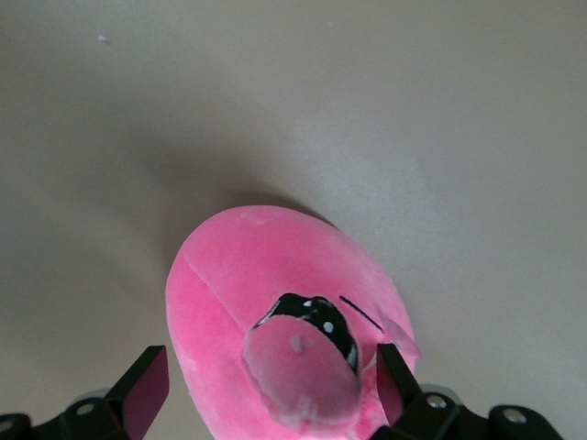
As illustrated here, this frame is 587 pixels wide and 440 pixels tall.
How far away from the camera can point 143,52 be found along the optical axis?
26.9 cm

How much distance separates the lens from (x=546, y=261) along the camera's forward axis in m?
0.301

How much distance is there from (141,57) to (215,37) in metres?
0.059

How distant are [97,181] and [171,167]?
0.062m

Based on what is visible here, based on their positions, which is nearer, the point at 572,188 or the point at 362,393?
the point at 362,393

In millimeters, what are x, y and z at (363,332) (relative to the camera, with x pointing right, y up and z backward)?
(36, -58, -187)

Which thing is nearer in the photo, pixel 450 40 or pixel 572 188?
pixel 450 40

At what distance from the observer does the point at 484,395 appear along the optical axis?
1.062 ft

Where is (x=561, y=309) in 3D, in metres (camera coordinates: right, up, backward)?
(0.234, -0.077, -0.309)

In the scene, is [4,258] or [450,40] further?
[4,258]

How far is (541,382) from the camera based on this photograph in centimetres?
32.2

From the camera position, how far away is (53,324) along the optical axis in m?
0.307

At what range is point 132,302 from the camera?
0.998 ft

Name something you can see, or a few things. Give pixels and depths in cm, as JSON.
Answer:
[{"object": "toy", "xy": [275, 312], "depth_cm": 18.6}]

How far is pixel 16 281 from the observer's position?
300 mm

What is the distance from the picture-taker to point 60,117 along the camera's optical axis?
10.88 inches

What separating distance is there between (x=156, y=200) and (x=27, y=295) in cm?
14.2

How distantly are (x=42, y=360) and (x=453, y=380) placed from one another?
1.213 ft
